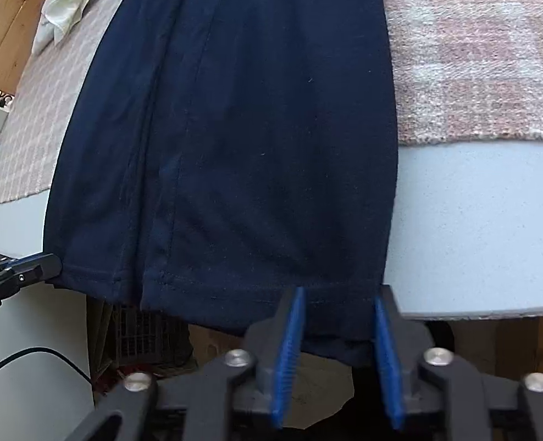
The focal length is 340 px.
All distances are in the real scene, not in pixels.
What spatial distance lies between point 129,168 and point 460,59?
0.22 meters

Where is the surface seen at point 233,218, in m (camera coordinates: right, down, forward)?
(-0.019, -0.001, 0.171)

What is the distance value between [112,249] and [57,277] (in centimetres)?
8.1

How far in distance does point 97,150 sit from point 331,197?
211mm

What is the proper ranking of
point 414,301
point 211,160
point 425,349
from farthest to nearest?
point 211,160 → point 414,301 → point 425,349

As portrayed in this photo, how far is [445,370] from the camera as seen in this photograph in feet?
0.23

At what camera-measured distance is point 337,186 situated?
13.8 centimetres

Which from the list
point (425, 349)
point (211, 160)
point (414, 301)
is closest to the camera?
point (425, 349)

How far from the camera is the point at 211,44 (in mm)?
202

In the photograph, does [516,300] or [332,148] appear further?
[332,148]

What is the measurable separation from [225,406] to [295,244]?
0.09 metres

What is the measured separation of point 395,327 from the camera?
0.09m

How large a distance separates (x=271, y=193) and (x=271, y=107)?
0.04m

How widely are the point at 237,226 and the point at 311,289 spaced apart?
0.05m

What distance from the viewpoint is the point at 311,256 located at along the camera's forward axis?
5.77 inches

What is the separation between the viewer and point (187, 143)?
0.637ft

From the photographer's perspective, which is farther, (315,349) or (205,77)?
(205,77)

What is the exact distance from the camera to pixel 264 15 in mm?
176

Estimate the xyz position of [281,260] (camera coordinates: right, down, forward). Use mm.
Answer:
(4, 18, 155)

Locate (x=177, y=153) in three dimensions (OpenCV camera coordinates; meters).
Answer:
(-0.058, -0.039, 0.198)

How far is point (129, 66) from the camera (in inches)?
9.99

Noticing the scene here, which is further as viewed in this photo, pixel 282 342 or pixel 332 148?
pixel 332 148

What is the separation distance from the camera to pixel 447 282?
4.67 inches
